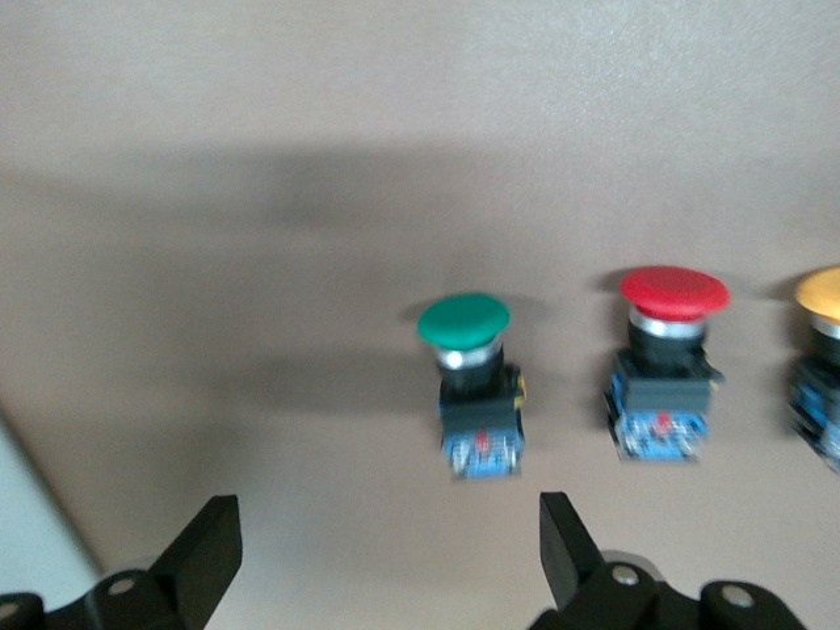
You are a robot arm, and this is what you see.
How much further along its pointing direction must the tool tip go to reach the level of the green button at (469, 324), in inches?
Along the tool axis, the green button at (469, 324) sits beyond the tool tip by 1.5 in.
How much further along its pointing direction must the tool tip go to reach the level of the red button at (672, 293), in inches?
Along the tool axis, the red button at (672, 293) sits beyond the tool tip by 1.0 in.
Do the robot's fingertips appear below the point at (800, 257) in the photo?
Yes.
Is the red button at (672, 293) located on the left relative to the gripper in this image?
No
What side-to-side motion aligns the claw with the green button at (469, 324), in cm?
Measured sideways from the fingers, the position of the green button at (469, 324) is 2.9 cm to the right.
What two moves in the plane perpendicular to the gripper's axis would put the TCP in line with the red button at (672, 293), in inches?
The alignment correction needed for the red button at (672, 293) in the gripper's frame is 4.0 in to the right and 2.6 in up.
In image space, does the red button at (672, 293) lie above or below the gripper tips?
The red button at (672, 293) appears above the gripper tips in the picture.
